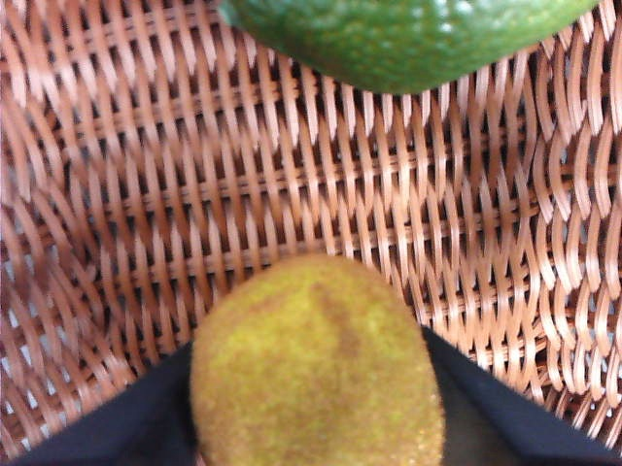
What's the straight distance from the point at (145, 159) over to the golden oval fruit at (316, 368) (inches)?
Answer:
3 inches.
Am I right that the point at (87, 373) is closer to the camera than the golden oval fruit at (316, 368), or not?
A. Yes B. No
Answer:
B. No
The point at (383, 280) or the point at (142, 224), which one's closer?
A. the point at (142, 224) B. the point at (383, 280)
Answer:
B. the point at (383, 280)
the depth at the point at (558, 60) (inches)?
Answer:
5 inches.
